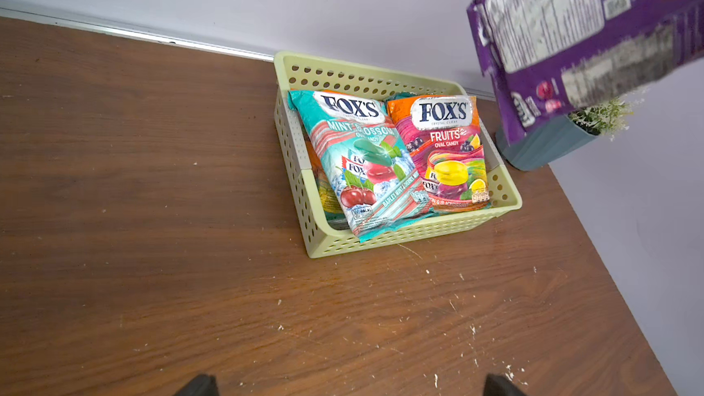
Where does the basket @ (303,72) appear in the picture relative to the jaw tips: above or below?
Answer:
above
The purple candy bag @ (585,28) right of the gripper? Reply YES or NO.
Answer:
YES
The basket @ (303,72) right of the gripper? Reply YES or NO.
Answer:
NO
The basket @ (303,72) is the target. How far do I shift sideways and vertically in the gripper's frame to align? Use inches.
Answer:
2.1 inches left and 3.4 inches up
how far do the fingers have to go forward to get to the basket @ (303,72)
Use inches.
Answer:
12.6 inches
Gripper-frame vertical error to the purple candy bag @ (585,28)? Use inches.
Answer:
4.6 inches up
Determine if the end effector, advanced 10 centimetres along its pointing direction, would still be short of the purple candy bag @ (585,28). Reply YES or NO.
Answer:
YES
